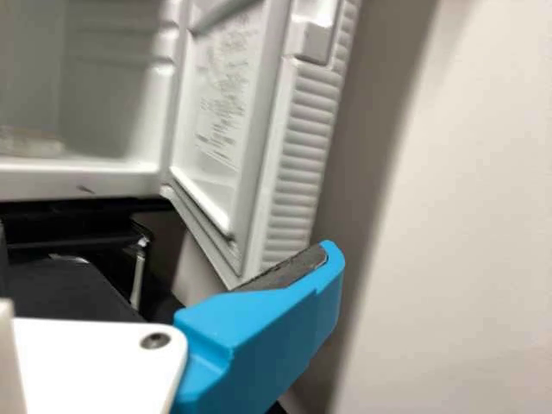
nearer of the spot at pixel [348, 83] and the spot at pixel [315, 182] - the spot at pixel [315, 182]
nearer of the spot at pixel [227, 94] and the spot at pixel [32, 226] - the spot at pixel [227, 94]
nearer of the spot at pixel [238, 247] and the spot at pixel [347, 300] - the spot at pixel [238, 247]
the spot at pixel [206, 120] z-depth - 36.7 cm
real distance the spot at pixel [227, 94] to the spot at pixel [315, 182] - 12.9 cm
